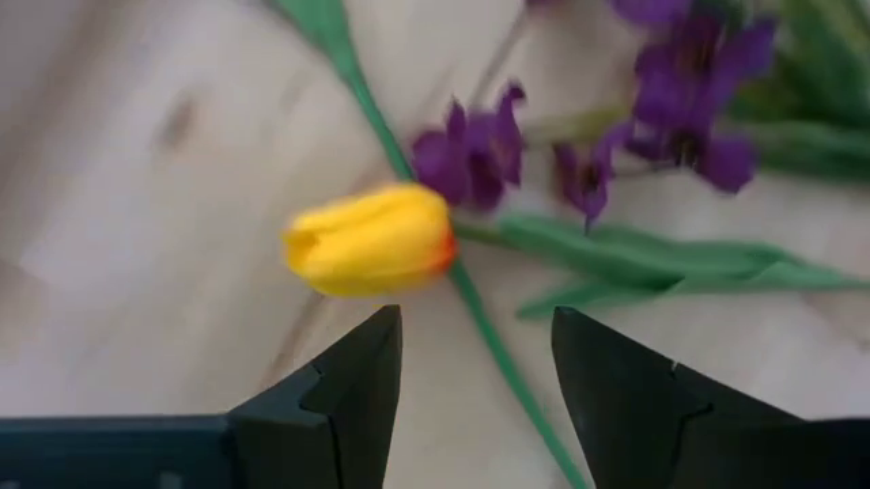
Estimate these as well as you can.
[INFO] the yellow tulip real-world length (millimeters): 43
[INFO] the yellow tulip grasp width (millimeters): 26
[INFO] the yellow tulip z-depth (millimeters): 110
